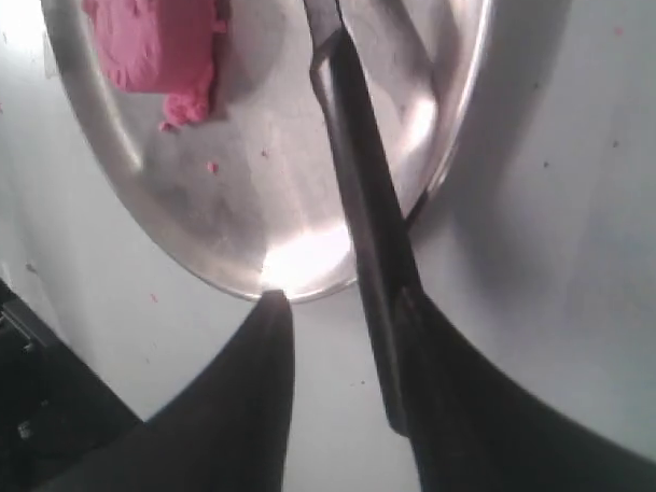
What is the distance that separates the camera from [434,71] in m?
0.153

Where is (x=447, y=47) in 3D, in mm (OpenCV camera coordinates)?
(34, -56, 148)

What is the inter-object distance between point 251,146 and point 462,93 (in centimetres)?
10.4

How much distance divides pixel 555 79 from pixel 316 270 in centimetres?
10.8

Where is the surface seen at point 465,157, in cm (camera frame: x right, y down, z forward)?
(4.1, -2.6, 15.6)

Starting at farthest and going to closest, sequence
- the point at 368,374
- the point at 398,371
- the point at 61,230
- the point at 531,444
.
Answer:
the point at 61,230 > the point at 368,374 > the point at 398,371 > the point at 531,444

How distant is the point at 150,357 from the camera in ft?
1.200

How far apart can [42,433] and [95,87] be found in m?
0.434

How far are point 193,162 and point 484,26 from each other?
0.523 feet

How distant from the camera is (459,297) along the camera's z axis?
0.173 m

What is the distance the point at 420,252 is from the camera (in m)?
0.178

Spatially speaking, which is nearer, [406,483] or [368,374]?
[406,483]

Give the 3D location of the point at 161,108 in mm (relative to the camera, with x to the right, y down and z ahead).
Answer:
(-81, -67, 257)

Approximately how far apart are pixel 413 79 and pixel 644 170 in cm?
6.7

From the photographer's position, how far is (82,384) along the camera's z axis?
475mm

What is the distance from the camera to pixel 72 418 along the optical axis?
0.511 meters

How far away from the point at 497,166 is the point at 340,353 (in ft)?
0.354

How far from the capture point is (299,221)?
0.213 metres

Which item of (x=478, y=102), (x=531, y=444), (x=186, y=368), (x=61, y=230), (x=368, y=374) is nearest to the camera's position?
(x=531, y=444)

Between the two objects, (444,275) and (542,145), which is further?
(444,275)

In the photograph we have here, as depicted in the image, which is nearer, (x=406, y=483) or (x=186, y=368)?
(x=406, y=483)

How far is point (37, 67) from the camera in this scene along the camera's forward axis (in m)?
0.349

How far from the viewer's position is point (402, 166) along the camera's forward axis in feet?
0.557
